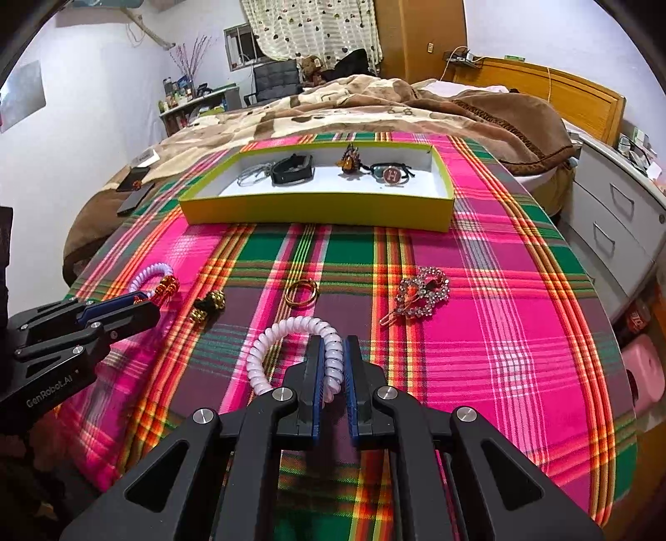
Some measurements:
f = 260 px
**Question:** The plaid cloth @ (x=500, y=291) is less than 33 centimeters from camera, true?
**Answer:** Yes

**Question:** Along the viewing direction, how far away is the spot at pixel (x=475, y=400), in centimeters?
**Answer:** 10.8 centimeters from the camera.

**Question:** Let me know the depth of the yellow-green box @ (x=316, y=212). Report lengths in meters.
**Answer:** Depth: 0.219 meters.

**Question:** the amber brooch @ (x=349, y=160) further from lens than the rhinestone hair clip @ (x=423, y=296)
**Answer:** Yes

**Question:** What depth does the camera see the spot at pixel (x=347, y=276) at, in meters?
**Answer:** 0.181 meters or so.

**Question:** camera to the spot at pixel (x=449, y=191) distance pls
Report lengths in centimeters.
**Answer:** Approximately 20.0 centimeters.

